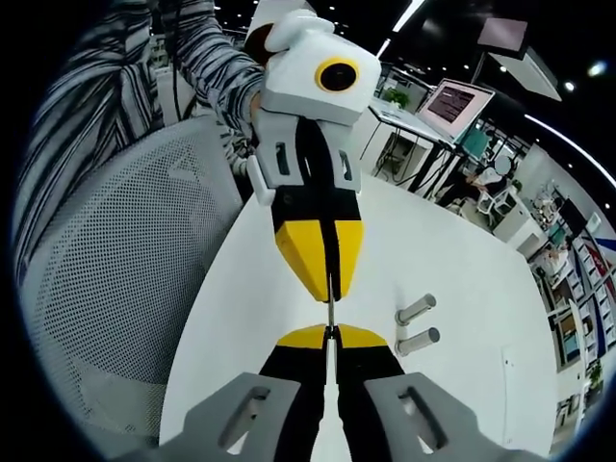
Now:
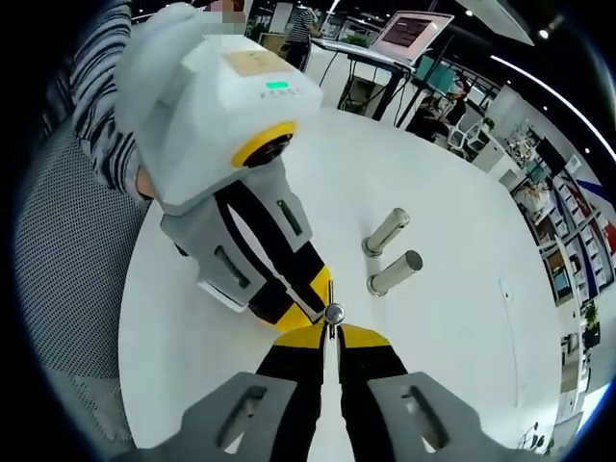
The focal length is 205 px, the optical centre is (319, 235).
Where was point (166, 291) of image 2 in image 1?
[234, 330]
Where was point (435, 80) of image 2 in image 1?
[470, 144]
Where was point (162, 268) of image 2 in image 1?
[231, 310]
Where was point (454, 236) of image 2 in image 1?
[469, 310]
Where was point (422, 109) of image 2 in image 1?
[455, 171]
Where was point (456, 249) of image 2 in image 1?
[468, 322]
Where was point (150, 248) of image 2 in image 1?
[220, 290]
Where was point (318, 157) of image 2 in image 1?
[367, 233]
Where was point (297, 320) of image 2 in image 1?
hidden
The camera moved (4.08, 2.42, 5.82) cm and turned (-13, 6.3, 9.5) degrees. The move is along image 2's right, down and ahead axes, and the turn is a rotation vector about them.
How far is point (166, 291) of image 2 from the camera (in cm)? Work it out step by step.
Match in image 1: (234, 330)
Lens distortion: too large to triangulate
Depth by eye ~ 14.4 cm
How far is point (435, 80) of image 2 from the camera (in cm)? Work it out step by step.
Match in image 1: (470, 144)
Lens distortion: too large to triangulate
Depth by eye ~ 104.8 cm
